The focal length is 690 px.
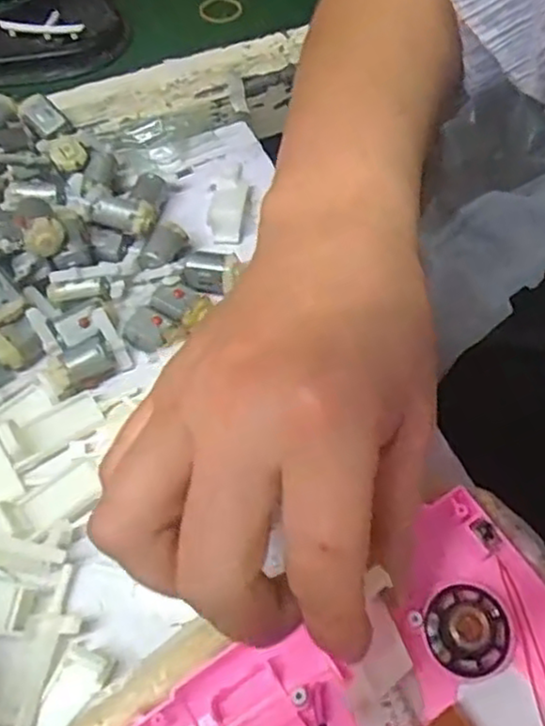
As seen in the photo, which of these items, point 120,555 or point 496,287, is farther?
point 496,287

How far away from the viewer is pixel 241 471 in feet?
0.584

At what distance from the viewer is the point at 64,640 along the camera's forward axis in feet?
0.891

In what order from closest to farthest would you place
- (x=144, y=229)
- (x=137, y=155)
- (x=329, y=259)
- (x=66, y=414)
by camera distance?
(x=329, y=259)
(x=66, y=414)
(x=144, y=229)
(x=137, y=155)

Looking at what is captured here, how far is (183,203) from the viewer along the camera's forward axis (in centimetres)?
39.0

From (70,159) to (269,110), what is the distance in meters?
0.138

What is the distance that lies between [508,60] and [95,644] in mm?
291

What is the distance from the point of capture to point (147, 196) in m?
0.369

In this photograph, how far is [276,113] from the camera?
1.457 feet

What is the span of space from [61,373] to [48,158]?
0.434ft

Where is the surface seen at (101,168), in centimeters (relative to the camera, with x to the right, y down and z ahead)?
(-9.4, -10.7, 38.0)

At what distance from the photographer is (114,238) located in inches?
14.14

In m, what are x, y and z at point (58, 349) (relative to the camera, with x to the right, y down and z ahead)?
(-0.100, -0.007, 0.336)

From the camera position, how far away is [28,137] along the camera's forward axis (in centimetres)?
38.1

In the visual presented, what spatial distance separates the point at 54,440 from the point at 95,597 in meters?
0.069

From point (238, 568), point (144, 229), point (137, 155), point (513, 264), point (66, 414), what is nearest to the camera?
point (238, 568)

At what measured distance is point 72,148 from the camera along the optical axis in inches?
14.49

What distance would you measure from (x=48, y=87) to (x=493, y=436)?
35.4 centimetres

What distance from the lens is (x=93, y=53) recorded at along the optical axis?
444 millimetres

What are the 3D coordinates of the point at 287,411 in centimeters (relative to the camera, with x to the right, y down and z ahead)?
(0.4, 1.2, 17.4)

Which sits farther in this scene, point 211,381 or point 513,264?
point 513,264

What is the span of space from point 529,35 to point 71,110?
0.868 feet

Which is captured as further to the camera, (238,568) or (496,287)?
(496,287)
